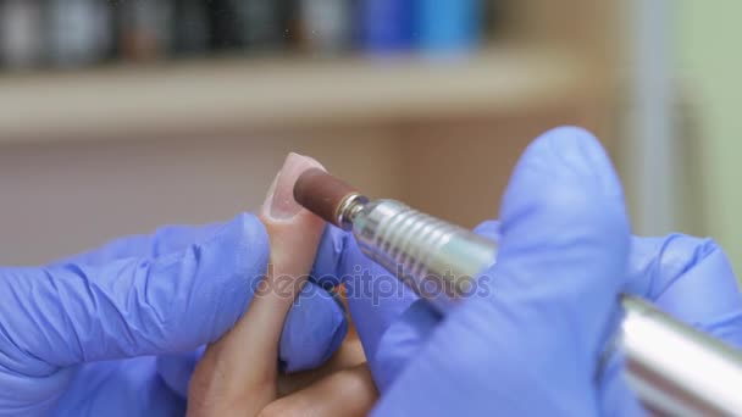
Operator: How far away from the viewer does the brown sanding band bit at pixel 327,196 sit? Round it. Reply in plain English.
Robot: The brown sanding band bit at pixel 327,196 sits about 10 inches away.
